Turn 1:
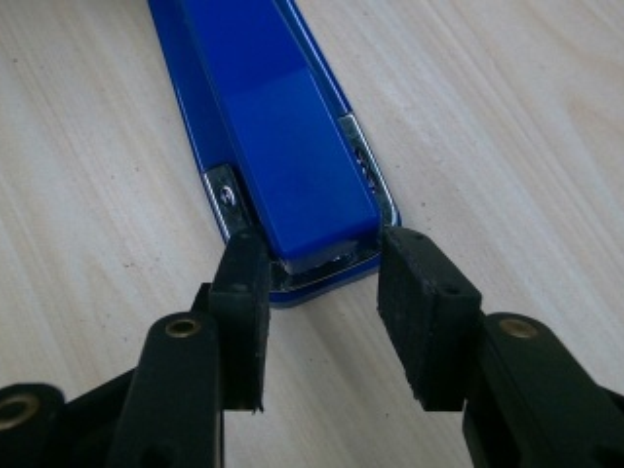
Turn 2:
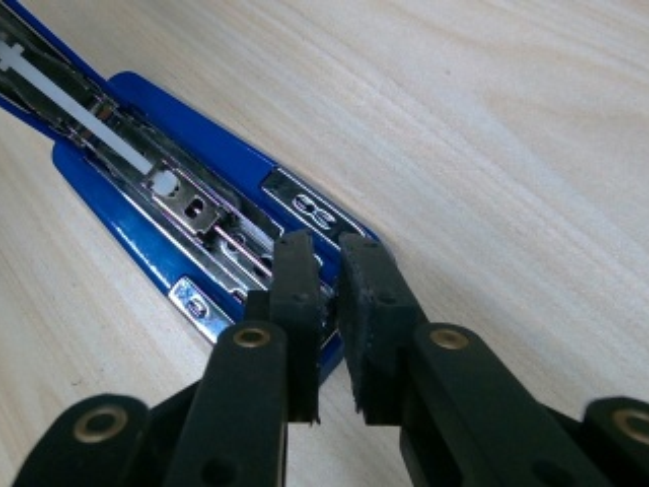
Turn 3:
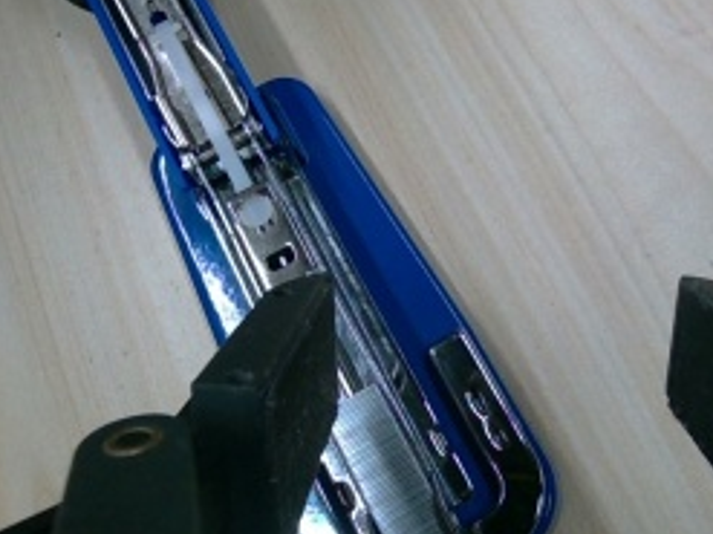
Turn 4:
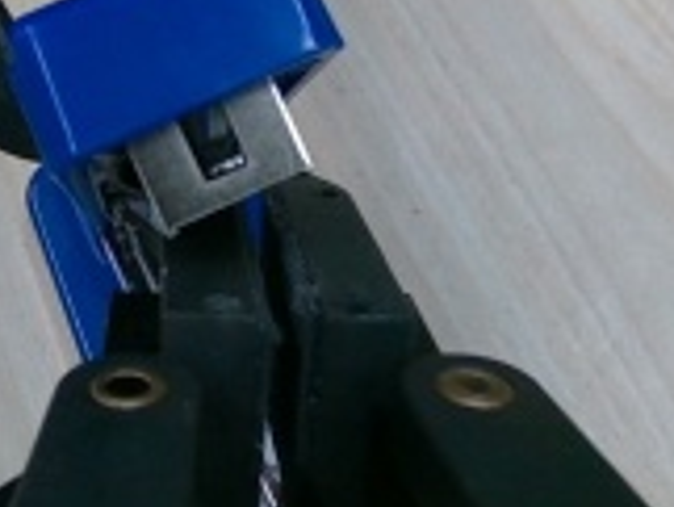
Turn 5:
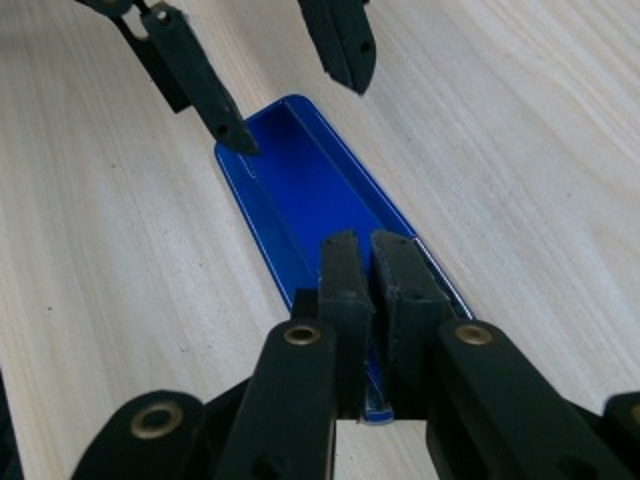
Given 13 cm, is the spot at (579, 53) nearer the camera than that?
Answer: No.
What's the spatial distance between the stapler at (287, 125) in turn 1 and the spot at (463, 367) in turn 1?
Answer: Best guess: 6.7 cm.
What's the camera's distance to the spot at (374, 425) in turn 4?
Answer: About 8.0 cm from the camera.
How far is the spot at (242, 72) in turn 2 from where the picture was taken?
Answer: It's about 16.7 cm away.
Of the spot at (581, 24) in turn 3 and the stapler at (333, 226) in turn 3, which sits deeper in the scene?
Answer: The spot at (581, 24) in turn 3 is deeper.
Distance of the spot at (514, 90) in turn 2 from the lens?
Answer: It's about 14.5 cm away.
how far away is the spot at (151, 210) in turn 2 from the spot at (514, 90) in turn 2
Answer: It's about 12.3 cm.
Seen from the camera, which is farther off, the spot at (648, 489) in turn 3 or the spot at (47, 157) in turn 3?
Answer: The spot at (47, 157) in turn 3.
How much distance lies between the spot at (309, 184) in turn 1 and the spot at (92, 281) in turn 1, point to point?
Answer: Looks like 9.3 cm.
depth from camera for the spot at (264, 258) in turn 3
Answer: The depth is 13.9 cm.
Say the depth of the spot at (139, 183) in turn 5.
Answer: Roughly 20.1 cm from the viewpoint.
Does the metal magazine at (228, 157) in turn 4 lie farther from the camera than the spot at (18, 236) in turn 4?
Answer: No.
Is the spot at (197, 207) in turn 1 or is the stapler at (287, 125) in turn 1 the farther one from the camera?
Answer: The spot at (197, 207) in turn 1 is farther.
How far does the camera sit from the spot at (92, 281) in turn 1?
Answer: I'd estimate 14.5 cm.
